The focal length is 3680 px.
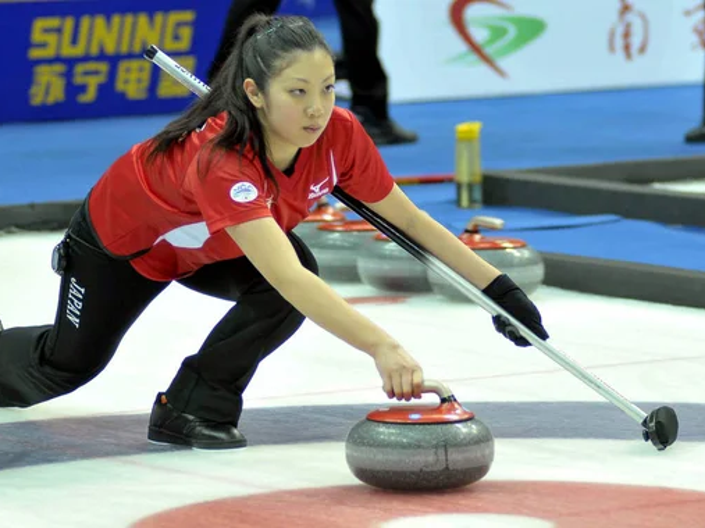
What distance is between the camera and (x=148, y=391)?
8.13 meters

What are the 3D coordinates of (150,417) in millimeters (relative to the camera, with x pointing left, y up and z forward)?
(392, -299, 7159)

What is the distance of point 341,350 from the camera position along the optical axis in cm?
903

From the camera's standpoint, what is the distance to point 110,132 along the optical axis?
19.9 m

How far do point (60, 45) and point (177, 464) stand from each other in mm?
14290

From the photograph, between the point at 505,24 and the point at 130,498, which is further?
the point at 505,24

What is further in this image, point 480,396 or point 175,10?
point 175,10

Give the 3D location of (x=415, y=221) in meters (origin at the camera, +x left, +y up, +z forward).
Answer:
(-0.12, 0.08, 7.00)

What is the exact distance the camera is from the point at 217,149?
254 inches

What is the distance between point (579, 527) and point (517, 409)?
6.35 feet

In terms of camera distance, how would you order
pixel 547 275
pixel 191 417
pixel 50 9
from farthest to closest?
pixel 50 9 > pixel 547 275 > pixel 191 417

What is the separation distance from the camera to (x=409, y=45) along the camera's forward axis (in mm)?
22251

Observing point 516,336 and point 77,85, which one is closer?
point 516,336

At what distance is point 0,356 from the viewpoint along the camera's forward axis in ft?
25.0

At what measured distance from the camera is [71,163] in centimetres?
1712

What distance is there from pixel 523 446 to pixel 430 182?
8890 mm

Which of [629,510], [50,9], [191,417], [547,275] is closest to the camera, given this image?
[629,510]

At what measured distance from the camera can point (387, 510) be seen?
5.93 metres

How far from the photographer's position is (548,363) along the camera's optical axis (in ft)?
28.2

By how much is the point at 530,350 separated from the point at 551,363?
1.13 feet

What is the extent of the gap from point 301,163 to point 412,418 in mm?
799

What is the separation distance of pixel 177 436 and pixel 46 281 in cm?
437

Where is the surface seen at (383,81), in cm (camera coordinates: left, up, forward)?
(-15, 89, 1798)
